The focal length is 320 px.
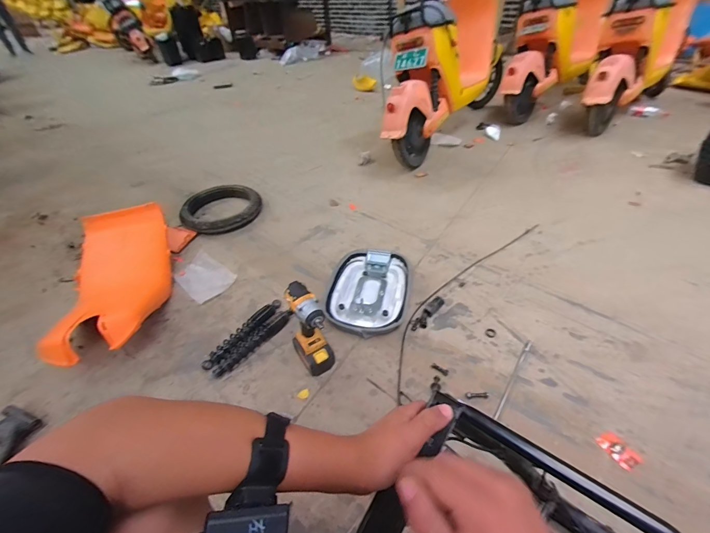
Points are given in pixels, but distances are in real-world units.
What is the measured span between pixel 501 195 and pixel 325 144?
4.083 feet

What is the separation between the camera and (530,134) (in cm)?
206.7

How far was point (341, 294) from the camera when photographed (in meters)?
1.095

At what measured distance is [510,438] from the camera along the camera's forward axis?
0.355 m

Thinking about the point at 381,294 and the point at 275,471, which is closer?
the point at 275,471

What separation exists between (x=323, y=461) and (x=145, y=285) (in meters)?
1.055

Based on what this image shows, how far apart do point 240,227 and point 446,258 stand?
2.838 feet

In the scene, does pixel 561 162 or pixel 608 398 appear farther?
pixel 561 162

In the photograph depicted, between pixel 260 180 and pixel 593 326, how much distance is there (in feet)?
5.223

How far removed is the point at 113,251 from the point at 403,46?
153.2 cm

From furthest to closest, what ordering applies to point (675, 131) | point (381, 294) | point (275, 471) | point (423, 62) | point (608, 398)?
point (675, 131), point (423, 62), point (381, 294), point (608, 398), point (275, 471)

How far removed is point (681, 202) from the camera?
1455 mm

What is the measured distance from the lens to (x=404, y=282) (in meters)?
1.097

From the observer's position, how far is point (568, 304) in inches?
40.86

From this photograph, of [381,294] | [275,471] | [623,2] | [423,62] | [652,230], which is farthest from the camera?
[623,2]

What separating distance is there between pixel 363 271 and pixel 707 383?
981mm

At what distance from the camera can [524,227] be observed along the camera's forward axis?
1.356 metres

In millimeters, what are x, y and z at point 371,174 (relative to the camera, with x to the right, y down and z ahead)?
(91, -510, 1793)

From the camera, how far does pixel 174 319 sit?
1.057 m

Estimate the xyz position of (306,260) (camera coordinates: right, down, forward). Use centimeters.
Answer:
(-18.9, -2.3, 126.4)

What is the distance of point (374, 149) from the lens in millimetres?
2044

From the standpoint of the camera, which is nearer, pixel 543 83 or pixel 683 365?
pixel 683 365

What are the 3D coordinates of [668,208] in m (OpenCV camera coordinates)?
(1.379, -0.257, 1.426)
